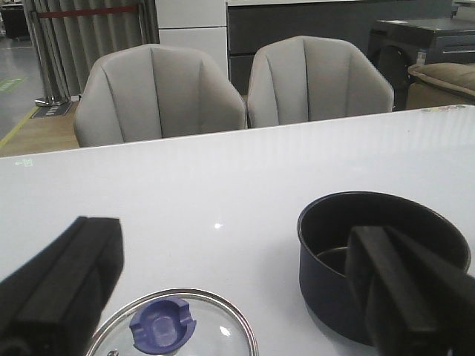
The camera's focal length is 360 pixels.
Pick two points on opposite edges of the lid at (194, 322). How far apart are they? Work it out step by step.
Physical size ≈ 15.4 cm
Edges: (105, 322), (247, 322)
Size in pixels = 247 - 105 = 142 px
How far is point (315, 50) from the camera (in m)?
1.219
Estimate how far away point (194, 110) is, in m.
1.127
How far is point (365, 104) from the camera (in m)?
1.188
